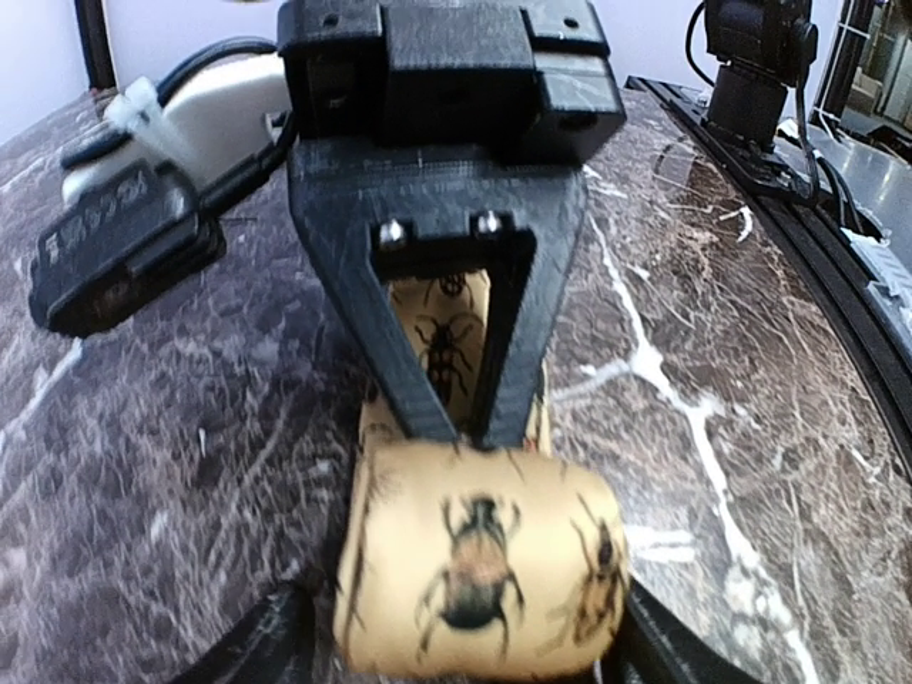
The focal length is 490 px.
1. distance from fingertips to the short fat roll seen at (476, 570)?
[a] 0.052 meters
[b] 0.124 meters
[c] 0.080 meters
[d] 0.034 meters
[d] 0.034 meters
